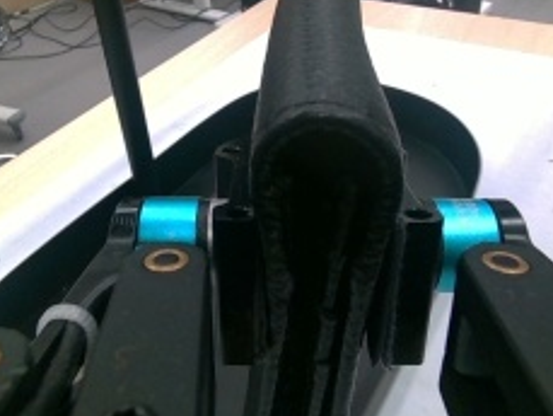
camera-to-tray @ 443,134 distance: 303 mm
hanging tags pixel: no hanging tags in view
